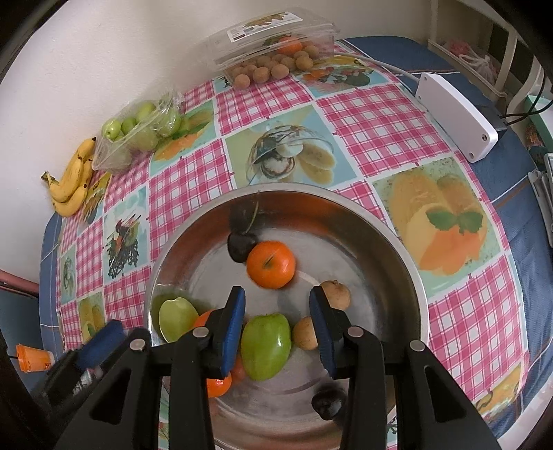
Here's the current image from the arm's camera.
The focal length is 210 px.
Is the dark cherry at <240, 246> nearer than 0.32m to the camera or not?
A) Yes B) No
A)
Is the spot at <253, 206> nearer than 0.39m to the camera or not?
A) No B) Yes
B)
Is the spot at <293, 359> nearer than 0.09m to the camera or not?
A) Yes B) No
B)
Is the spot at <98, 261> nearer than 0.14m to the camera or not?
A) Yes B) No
B)
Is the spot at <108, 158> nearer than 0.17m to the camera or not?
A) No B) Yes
A)
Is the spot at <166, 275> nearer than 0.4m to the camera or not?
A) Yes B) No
A)
